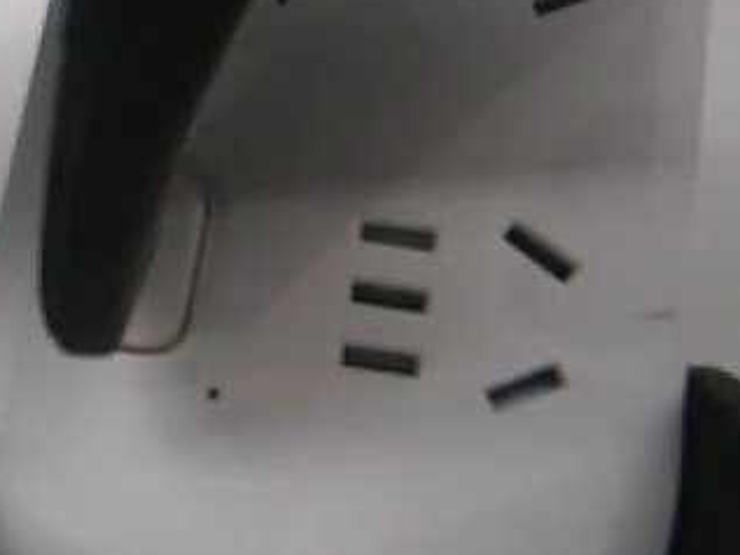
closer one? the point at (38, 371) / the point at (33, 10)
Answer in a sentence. Comparing the point at (38, 371) with the point at (33, 10), the nearer to the camera is the point at (38, 371).
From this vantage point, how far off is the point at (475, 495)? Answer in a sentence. The depth of the point at (475, 495) is 10.9 centimetres.
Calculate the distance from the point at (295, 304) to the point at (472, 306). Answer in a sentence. A straight line from the point at (295, 304) to the point at (472, 306) would be 1.7 centimetres long.
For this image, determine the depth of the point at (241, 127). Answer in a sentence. The camera is separated from the point at (241, 127) by 11.6 centimetres.
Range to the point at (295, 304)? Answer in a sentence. The z-distance from the camera to the point at (295, 304) is 11.2 centimetres.
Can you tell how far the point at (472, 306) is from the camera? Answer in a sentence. The estimated depth of the point at (472, 306) from the camera is 11.3 centimetres.
